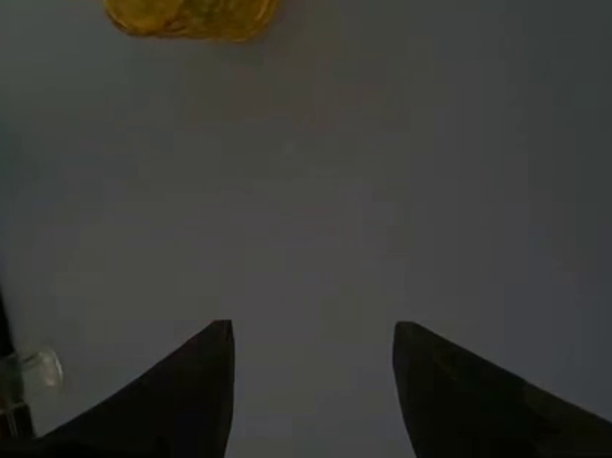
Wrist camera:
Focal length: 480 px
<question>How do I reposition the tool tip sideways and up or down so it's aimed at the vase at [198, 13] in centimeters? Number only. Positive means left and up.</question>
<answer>[4.6, 8.4]</answer>
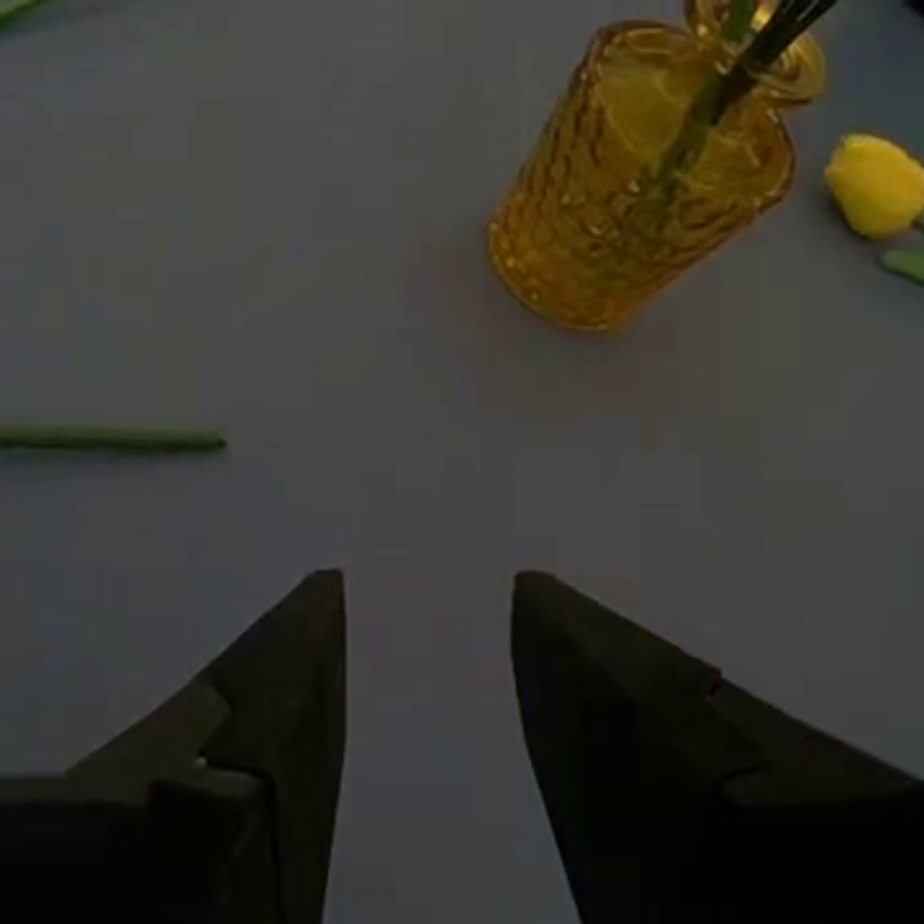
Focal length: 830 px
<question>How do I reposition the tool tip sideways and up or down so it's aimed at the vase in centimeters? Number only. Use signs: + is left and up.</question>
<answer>[-7.2, 5.3]</answer>
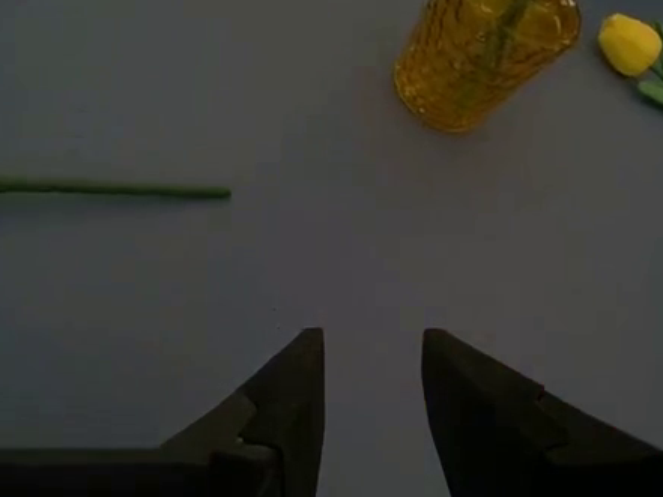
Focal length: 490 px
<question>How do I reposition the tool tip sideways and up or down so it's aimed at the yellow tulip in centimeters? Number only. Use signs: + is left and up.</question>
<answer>[-21.4, 9.4]</answer>
